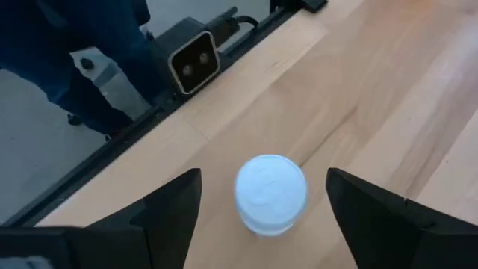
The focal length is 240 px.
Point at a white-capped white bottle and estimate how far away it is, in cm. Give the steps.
Location: (270, 190)
Endpoints: (271, 154), (271, 235)
Size in pixels = 235 - 154 = 81 px
Real size ≈ 3.7 cm
Distance = focal length · real size / size in pixels = 240 · 3.7 / 81 = 11.0 cm
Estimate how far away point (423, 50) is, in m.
0.224
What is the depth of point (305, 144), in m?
0.188
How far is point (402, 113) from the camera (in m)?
0.194
